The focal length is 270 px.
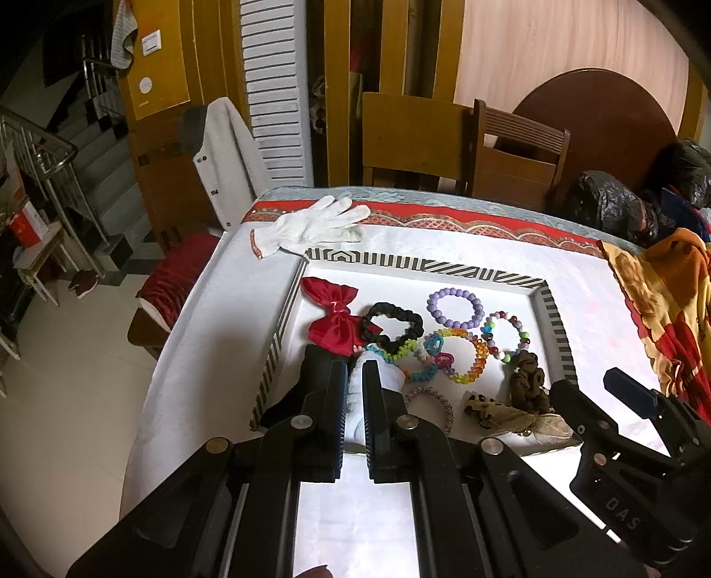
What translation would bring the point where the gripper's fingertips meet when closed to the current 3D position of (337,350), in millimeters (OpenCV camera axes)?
(-18, 14, 123)

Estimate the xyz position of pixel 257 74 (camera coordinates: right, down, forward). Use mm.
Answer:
(-328, -744, 636)

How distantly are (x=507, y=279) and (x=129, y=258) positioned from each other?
2233mm

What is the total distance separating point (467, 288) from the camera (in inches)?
13.45

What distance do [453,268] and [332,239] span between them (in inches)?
7.05

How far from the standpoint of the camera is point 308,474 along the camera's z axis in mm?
64

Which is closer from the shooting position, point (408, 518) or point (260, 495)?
point (260, 495)

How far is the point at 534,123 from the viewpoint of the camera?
60.2 centimetres

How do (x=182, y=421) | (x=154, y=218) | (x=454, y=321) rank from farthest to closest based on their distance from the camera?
(x=154, y=218) → (x=454, y=321) → (x=182, y=421)

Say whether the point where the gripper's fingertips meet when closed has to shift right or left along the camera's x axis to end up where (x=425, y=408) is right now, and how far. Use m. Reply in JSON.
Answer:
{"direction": "right", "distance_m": 0.068}

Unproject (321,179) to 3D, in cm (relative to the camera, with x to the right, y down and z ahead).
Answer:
(-15.2, -52.4, 112.0)

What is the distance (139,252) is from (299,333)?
79.03 inches

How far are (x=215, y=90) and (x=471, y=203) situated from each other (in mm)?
865

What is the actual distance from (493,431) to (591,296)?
13.15 inches

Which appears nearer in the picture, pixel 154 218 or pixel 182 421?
pixel 182 421

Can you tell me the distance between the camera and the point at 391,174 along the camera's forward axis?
913 mm

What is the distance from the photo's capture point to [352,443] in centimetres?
20.3

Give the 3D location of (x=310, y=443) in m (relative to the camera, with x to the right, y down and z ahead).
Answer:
(-0.014, 0.043, 0.072)

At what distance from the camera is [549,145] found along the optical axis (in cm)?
64.5

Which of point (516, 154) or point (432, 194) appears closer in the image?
point (432, 194)

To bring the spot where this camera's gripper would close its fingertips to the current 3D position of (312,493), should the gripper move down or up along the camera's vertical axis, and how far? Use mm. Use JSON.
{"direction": "down", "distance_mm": 139}

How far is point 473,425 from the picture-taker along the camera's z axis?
0.233 meters

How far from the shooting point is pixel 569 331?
0.998 feet

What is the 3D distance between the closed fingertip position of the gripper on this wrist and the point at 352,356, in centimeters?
13.5

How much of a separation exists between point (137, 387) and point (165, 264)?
652mm

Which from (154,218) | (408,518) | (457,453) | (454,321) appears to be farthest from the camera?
(154,218)

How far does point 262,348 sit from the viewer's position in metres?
0.288
